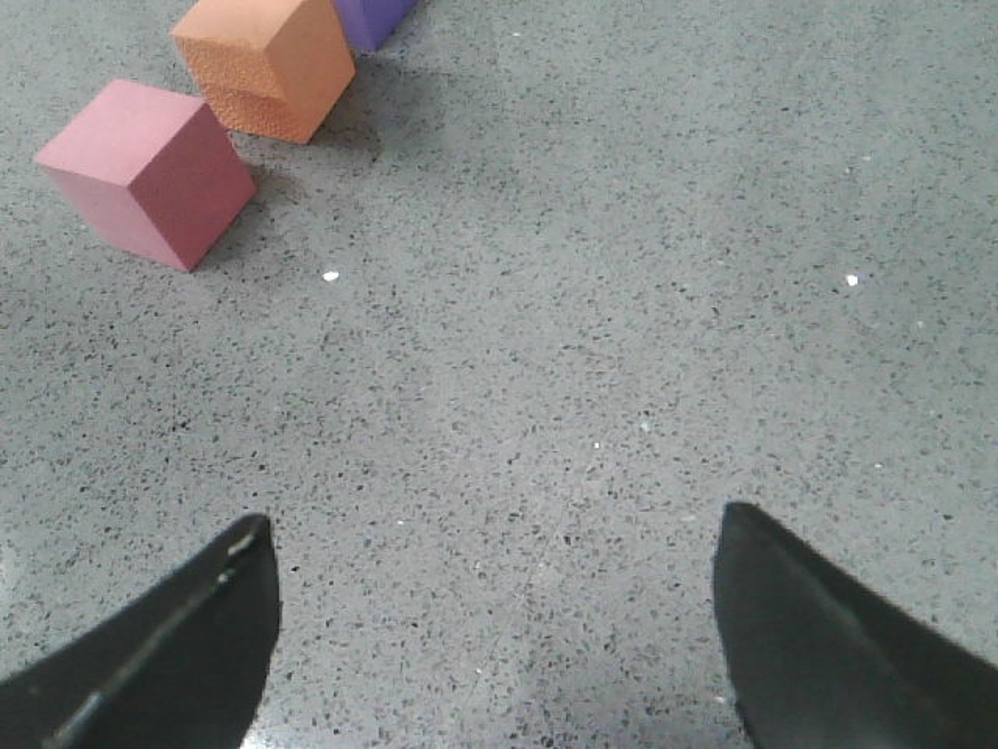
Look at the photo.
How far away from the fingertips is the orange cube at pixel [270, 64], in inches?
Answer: 13.3
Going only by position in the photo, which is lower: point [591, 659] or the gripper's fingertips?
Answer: point [591, 659]
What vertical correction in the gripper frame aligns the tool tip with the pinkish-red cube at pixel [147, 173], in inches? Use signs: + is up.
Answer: 1.0
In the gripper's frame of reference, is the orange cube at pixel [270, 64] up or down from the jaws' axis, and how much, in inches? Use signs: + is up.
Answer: 2.8
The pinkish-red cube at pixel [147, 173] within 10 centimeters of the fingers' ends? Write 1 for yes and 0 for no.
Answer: 0
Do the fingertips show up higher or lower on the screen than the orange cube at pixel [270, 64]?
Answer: lower
